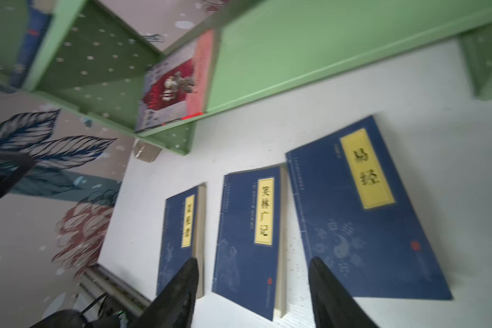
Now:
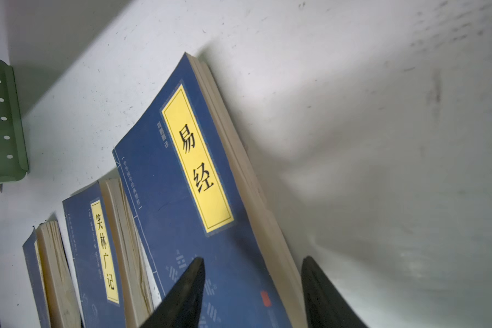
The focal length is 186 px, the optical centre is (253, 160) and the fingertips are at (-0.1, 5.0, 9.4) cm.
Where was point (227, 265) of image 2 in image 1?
[380, 229]
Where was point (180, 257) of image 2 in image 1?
[332, 223]
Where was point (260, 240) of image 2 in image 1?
[418, 215]
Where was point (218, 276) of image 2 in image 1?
[369, 235]
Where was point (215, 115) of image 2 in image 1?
[388, 148]
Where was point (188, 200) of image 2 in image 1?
[351, 189]
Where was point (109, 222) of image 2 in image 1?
[278, 192]
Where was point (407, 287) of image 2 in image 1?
out of view
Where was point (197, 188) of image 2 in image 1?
[362, 183]
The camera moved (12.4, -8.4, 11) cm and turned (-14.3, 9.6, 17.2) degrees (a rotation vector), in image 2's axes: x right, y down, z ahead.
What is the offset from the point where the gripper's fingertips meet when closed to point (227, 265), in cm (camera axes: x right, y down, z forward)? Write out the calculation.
Same point in image 1: (380, 229)
Lens distortion: small
With the camera's turn undone = (380, 229) rotated by (14.3, -9.6, -17.2) degrees = (342, 146)
Parallax in y = 146 - 265 = -119 px
Pixels from centre = 146 - 160 = -14 px
Depth = (focal length · move down - pixels from centre · move ahead) / parallax = (186 · (-8.4) - (-14) · 11) / (-119) = (-1562.4 - (-154)) / (-119) = -1408.4 / (-119) = 11.8 cm
Right of the camera ≈ -1.7 cm
Down from the camera ≈ 6.3 cm
Offset = (right, down, depth) - fingertips = (-1.7, 6.3, 11.8) - (-0.1, 5.0, 9.4) = (-1.6, 1.3, 2.4) cm
If I closed now, would that point be between the fingertips? no
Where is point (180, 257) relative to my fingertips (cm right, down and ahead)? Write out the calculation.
Same point in image 1: (332, 223)
Lens distortion: small
With the camera's turn undone = (332, 223) rotated by (14.3, -9.6, -17.2) degrees = (302, 154)
Parallax in x = 302 - 180 = 122 px
Pixels from centre = 302 - 253 = 49 px
Depth = (focal length · move right - pixels from centre · move ahead) / parallax = (186 · 12.4 - 49 · 11) / 122 = (2306.4 - 539) / 122 = 1767.4 / 122 = 14.5 cm
Right of the camera ≈ -5.7 cm
Down from the camera ≈ 7.2 cm
Offset = (right, down, depth) - fingertips = (-5.7, 7.2, 14.5) - (-0.1, 5.0, 9.4) = (-5.6, 2.2, 5.1) cm
If I closed now, would that point be between the fingertips? no
